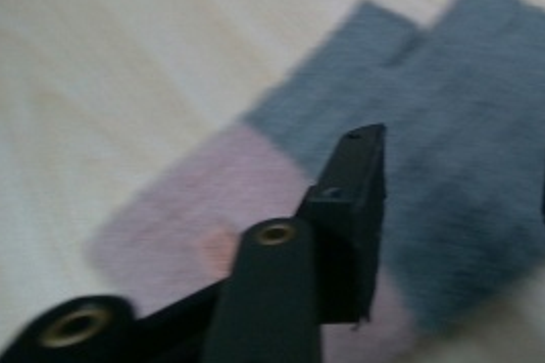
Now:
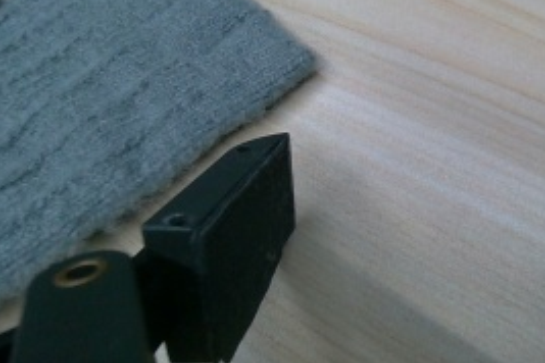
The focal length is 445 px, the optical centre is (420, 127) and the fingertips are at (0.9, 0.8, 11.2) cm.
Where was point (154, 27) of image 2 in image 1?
out of view
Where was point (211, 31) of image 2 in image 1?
out of view
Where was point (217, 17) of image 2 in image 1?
out of view
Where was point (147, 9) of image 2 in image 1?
[543, 69]
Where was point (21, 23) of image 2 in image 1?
[446, 64]
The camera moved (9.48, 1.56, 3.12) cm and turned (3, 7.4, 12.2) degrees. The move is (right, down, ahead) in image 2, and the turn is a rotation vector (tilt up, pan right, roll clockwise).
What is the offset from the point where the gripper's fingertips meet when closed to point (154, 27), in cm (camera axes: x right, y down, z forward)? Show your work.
In image 1: out of view, so can't triangulate
Estimated depth ≈ 12.1 cm
Right of the camera = (x - centre x) * depth / focal length = (154 - 420) * 12.1 / 445 = -7.2 cm
Down from the camera = (y - centre y) * depth / focal length = (27 - 127) * 12.1 / 445 = -2.7 cm
Offset = (right, down, depth) - fingertips = (-7.2, -2.7, 12.1) - (0.9, 0.8, 11.2) = (-8.1, -3.5, 0.9) cm
If I closed now, would that point be between the fingertips? no
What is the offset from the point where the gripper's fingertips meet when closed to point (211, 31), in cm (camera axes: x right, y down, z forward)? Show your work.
In image 1: out of view, so can't triangulate
Estimated depth ≈ 12.2 cm
Right of the camera = (x - centre x) * depth / focal length = (211 - 420) * 12.2 / 445 = -5.7 cm
Down from the camera = (y - centre y) * depth / focal length = (31 - 127) * 12.2 / 445 = -2.6 cm
Offset = (right, down, depth) - fingertips = (-5.7, -2.6, 12.2) - (0.9, 0.8, 11.2) = (-6.6, -3.4, 1.0) cm
If I closed now, would that point be between the fingertips? no
